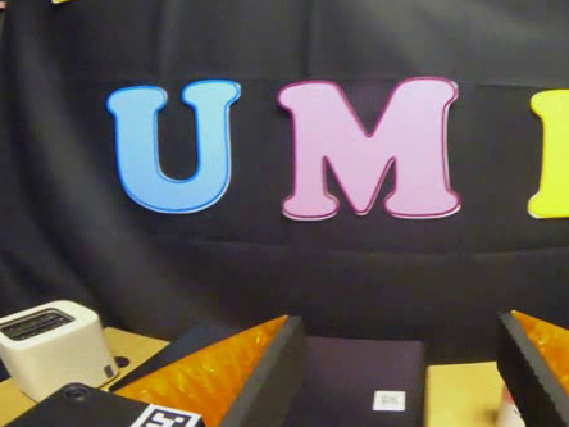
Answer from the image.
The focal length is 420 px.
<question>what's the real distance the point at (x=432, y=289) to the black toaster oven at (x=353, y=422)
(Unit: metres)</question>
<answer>Estimated: 0.533 m.</answer>
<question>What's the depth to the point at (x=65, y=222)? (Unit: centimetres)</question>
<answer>The camera is 99.1 cm from the point at (x=65, y=222).</answer>
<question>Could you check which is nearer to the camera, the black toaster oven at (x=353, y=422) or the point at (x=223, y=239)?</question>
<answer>Should be the black toaster oven at (x=353, y=422).</answer>
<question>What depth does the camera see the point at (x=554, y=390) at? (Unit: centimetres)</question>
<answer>That's 8.1 cm.</answer>
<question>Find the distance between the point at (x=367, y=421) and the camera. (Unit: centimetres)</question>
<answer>Roughly 35.0 cm.</answer>
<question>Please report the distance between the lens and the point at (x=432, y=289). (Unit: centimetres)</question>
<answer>82.1 cm from the camera.</answer>
